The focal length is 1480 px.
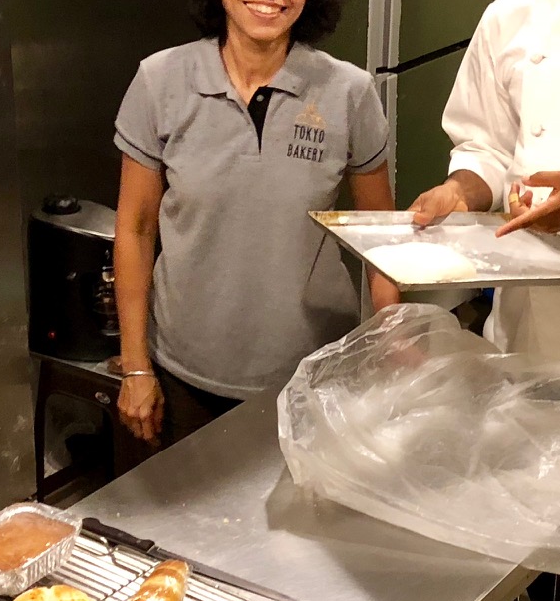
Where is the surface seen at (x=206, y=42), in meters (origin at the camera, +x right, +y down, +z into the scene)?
(-0.12, -0.43, 2.48)

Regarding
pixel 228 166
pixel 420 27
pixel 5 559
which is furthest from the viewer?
pixel 420 27

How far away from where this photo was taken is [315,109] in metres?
2.43

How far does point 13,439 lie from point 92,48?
93cm

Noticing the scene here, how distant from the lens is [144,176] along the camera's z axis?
8.24 feet

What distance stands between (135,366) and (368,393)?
640 millimetres

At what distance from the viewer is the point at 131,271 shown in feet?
8.46

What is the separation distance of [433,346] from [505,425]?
0.66ft

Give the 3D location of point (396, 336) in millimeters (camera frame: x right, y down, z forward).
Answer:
(170, 53, 2194)

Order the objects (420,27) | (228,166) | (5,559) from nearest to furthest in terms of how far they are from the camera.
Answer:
(5,559)
(228,166)
(420,27)

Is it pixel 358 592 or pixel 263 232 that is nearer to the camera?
pixel 358 592

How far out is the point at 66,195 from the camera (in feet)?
11.5

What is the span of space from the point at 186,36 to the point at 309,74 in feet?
2.99

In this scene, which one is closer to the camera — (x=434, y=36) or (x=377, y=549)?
(x=377, y=549)

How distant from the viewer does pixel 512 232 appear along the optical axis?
2198mm

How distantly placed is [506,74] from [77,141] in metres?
1.42

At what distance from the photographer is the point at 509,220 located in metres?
2.14

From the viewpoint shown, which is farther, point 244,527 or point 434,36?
point 434,36

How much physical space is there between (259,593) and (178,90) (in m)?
1.00

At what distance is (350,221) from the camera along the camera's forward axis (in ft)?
7.32

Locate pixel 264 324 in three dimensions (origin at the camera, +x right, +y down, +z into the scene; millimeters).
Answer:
(-26, 40, 2493)

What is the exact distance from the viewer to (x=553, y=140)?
2.30 meters

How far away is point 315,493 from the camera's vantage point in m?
1.99
